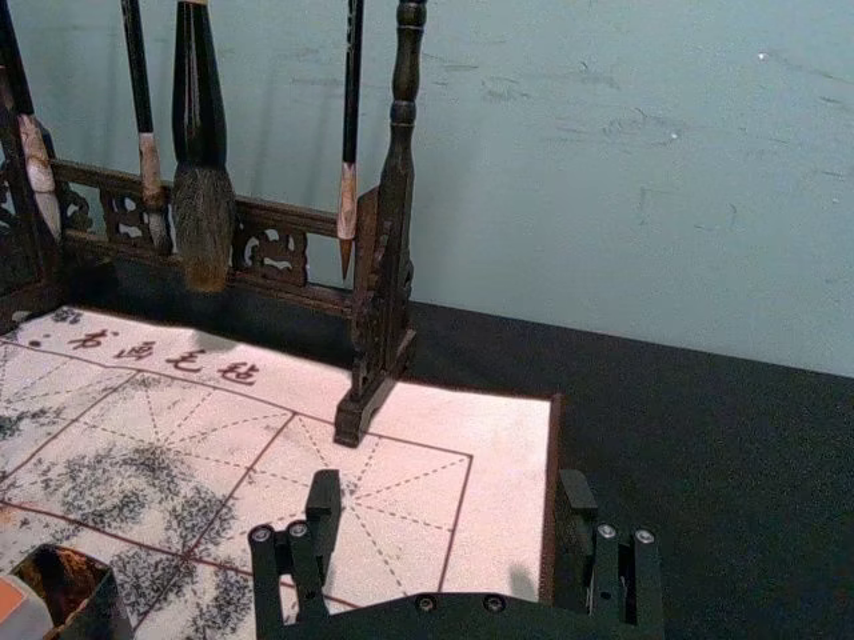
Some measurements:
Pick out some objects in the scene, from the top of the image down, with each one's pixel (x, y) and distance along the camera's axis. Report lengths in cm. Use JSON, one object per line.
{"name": "calligraphy brush", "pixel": [40, 176], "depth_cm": 31.2}
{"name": "calligraphy brush", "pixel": [203, 195], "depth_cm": 26.7}
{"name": "calligraphy brush", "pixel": [155, 206], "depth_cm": 29.6}
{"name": "calligraphy brush", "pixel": [346, 228], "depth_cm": 26.4}
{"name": "dark wooden brush rack", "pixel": [270, 244], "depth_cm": 29.9}
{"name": "white calligraphy felt mat", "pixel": [151, 452], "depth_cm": 25.7}

